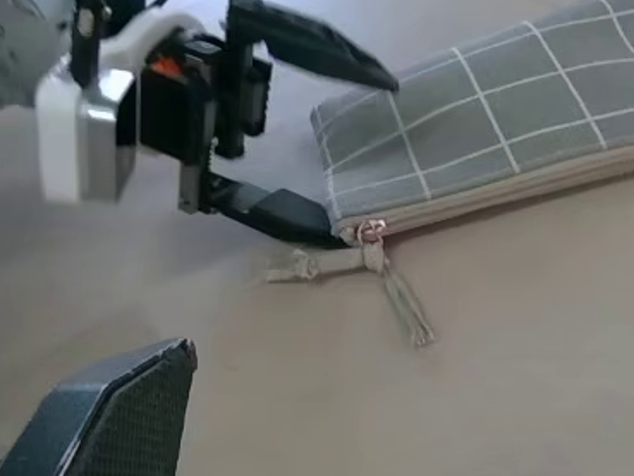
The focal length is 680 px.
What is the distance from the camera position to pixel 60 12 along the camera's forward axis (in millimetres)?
315

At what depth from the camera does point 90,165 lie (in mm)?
250

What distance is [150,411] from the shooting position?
0.082m

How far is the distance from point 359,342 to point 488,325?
0.172ft

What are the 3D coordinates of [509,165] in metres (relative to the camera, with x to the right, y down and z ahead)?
(0.085, -0.032, 0.295)

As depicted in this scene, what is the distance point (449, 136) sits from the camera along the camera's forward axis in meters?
0.317

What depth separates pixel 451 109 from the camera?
32.5cm

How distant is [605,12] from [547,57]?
1.87 inches

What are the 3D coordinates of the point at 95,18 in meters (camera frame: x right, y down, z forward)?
(-0.076, -0.075, 0.245)

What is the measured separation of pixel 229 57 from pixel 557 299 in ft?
0.554

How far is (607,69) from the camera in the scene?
320mm

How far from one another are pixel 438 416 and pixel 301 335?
0.072m

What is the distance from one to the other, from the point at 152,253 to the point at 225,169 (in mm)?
66

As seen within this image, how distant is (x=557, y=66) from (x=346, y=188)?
119mm

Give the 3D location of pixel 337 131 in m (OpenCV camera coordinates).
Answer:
(0.011, -0.054, 0.353)

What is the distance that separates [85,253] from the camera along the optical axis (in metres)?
0.355

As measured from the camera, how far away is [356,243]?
0.980 ft

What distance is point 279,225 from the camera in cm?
30.3
